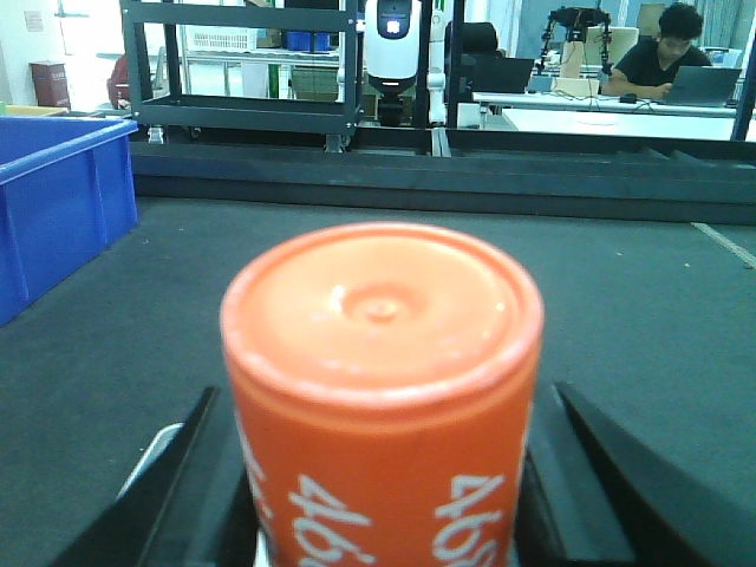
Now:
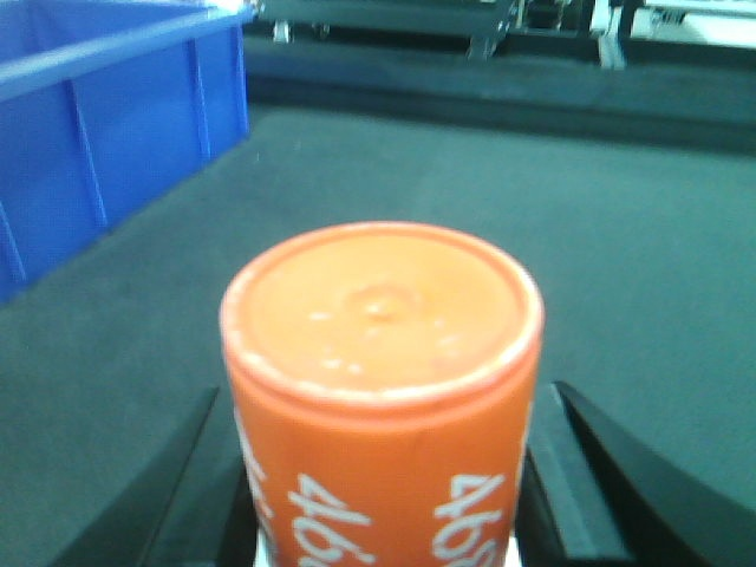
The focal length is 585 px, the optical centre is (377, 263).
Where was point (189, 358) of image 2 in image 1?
[113, 385]
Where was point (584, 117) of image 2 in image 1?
[409, 196]
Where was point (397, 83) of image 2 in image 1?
[262, 175]
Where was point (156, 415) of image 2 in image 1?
[94, 421]
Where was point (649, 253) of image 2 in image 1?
hidden
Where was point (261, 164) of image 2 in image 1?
[152, 246]
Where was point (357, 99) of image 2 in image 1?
[230, 189]
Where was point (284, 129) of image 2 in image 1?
[168, 216]
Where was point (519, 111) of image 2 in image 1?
[360, 193]
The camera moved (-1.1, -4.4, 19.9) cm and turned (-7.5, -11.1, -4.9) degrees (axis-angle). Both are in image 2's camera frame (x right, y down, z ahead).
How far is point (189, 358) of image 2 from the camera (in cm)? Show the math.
Same point in image 1: (113, 385)
Lens distortion: small
Corrected for the turn = (113, 385) rotated by (7.5, 11.1, 4.9) degrees = (237, 285)
Shift in y = 285 - 358 = -73 px
Pixels from centre = 285 - 263 = 22 px
Depth = (focal length * move down - pixels from centre * move ahead) / shift = (585 * (-4.4) - 22 * 19.9) / (-73) = (-2574 - 437.8) / (-73) = -3011.8 / (-73) = 41.3 cm
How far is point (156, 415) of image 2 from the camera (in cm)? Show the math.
Same point in image 1: (94, 421)
Lens distortion: small
Corrected for the turn = (94, 421) rotated by (7.5, 11.1, 4.9) degrees = (220, 315)
Shift in y = 315 - 415 = -100 px
Pixels from centre = 315 - 263 = 52 px
Depth = (focal length * move down - pixels from centre * move ahead) / shift = (585 * (-4.4) - 52 * 19.9) / (-100) = (-2574 - 1034.8) / (-100) = -3608.8 / (-100) = 36.1 cm
